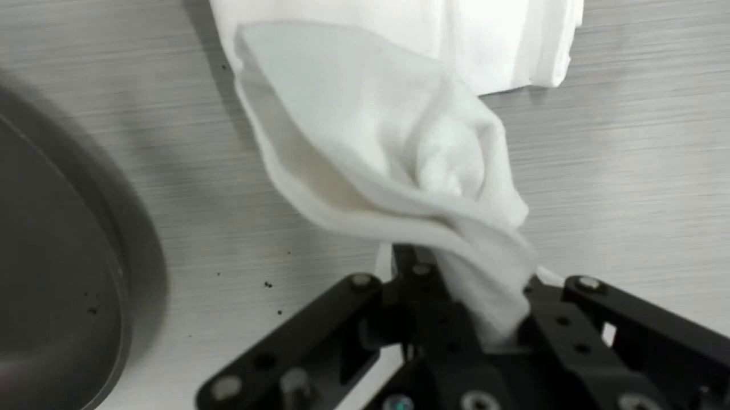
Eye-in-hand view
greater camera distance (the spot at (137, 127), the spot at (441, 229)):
the spot at (137, 127)
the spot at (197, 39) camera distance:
244 millimeters
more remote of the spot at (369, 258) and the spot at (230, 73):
the spot at (369, 258)
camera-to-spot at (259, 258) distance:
316 millimeters
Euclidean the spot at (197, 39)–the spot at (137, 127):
70 millimeters
